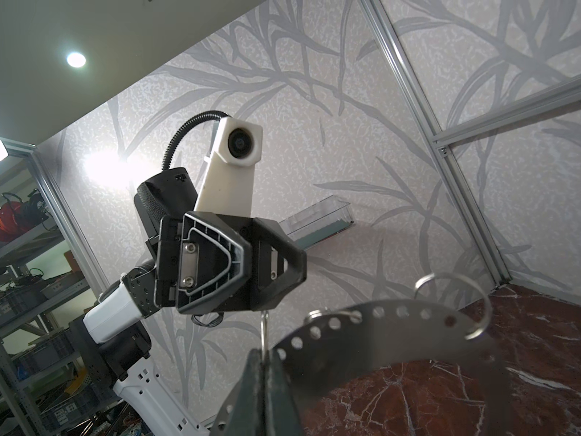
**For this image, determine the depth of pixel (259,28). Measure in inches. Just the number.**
26.9

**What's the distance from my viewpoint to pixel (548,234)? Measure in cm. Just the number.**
59.5

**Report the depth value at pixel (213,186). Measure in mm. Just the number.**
189

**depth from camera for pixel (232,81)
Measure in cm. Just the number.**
68.4

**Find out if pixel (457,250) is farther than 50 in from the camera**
No.

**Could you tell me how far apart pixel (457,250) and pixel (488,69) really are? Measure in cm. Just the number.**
43.3

